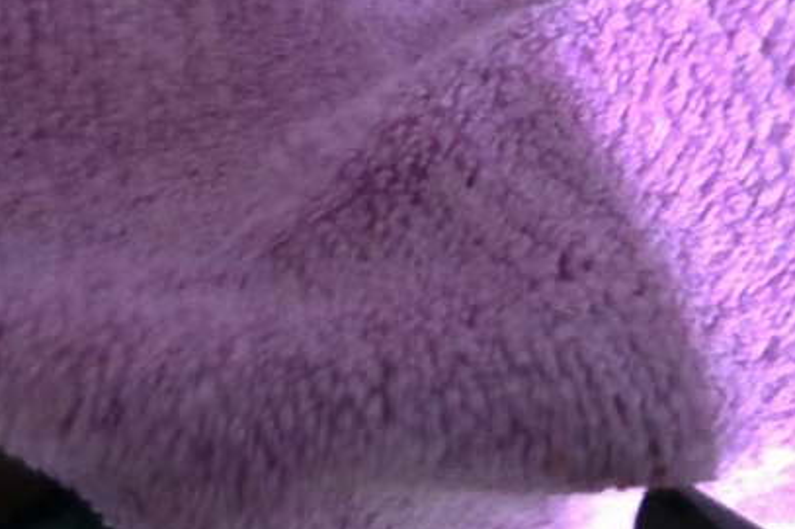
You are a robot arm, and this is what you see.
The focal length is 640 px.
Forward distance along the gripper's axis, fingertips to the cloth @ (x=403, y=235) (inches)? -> The cloth @ (x=403, y=235): 0.7 in.
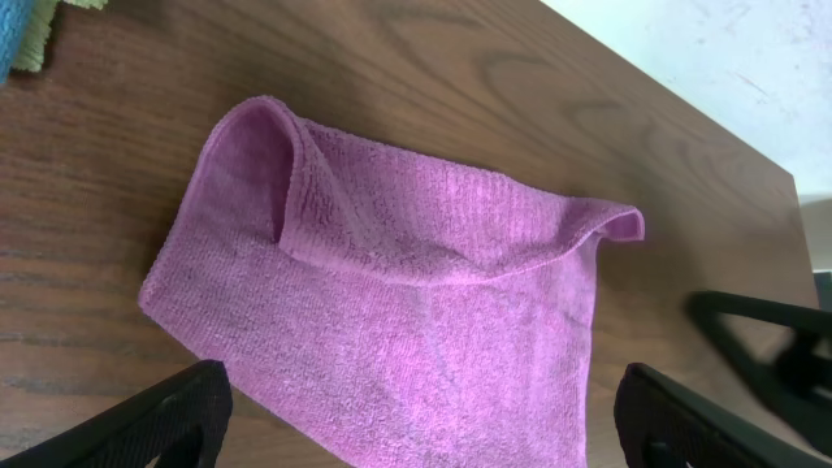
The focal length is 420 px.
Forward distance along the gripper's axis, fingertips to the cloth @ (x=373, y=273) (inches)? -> The cloth @ (x=373, y=273): 4.5 in.
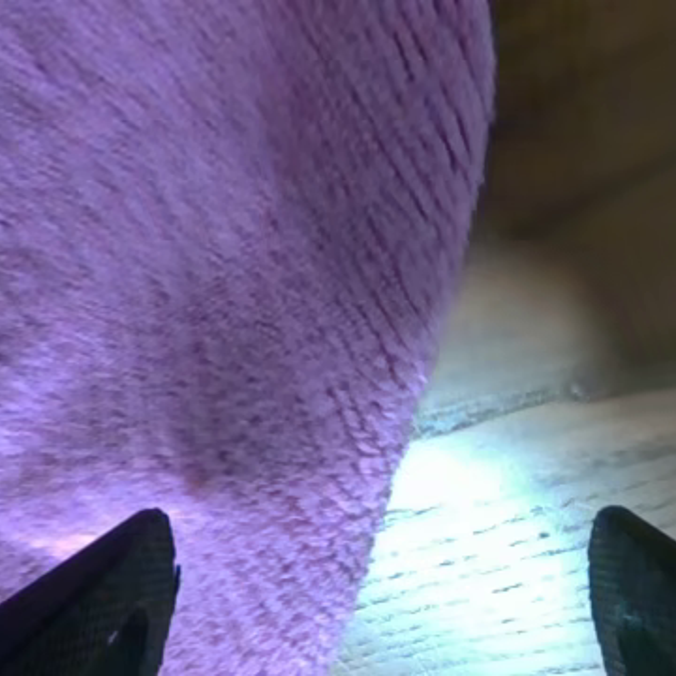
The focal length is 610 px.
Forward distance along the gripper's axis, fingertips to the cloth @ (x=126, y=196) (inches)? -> The cloth @ (x=126, y=196): 1.3 in.
